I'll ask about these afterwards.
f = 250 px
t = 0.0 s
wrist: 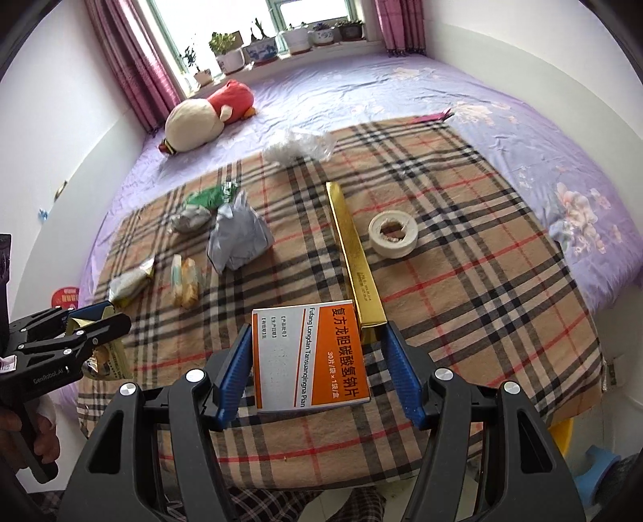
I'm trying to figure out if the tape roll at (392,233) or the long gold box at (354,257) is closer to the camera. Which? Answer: the long gold box
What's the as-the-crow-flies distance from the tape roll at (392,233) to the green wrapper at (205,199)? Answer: 9.1 in
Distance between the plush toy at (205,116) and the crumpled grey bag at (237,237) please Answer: 43.0 in
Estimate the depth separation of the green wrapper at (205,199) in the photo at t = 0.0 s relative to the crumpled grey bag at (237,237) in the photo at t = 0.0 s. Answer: 3.7 in
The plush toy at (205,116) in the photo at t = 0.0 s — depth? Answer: 36.0 in
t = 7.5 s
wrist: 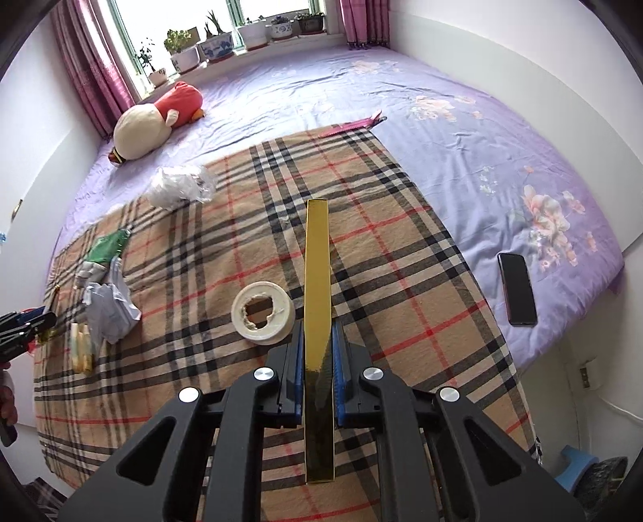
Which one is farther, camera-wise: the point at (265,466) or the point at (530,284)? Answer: the point at (530,284)
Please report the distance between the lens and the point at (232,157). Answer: 10.4 in
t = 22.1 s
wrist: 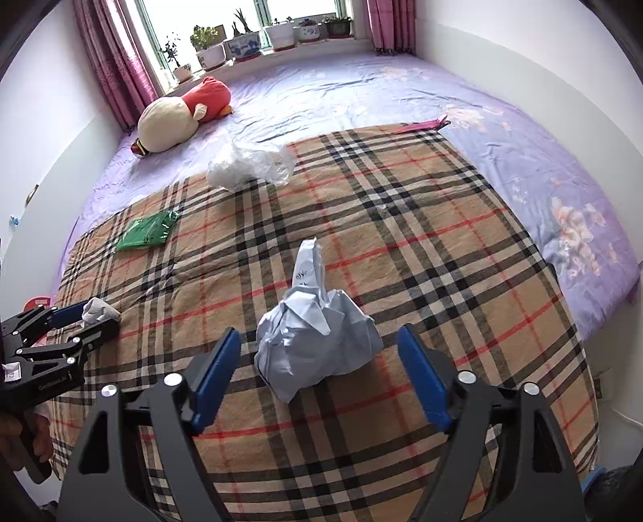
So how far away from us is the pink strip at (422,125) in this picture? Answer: 9.9 in
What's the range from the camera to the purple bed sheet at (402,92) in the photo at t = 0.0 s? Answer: 36.1 in
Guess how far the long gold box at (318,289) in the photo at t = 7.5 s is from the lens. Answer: 4.7 in
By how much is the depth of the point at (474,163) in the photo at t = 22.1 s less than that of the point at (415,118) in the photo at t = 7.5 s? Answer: 5.1 in
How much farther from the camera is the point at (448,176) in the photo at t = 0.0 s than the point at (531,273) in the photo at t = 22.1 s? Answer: 3.5 in
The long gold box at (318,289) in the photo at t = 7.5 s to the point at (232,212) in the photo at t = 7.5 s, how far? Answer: 5.2 in
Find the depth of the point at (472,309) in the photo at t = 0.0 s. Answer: 5.8 in
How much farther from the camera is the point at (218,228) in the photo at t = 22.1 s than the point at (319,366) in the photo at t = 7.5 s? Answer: 4.0 in
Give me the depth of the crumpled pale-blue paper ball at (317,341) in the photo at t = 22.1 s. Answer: 4.0 in
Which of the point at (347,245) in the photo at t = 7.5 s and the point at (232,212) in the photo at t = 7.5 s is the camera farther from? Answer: the point at (232,212) in the photo at t = 7.5 s
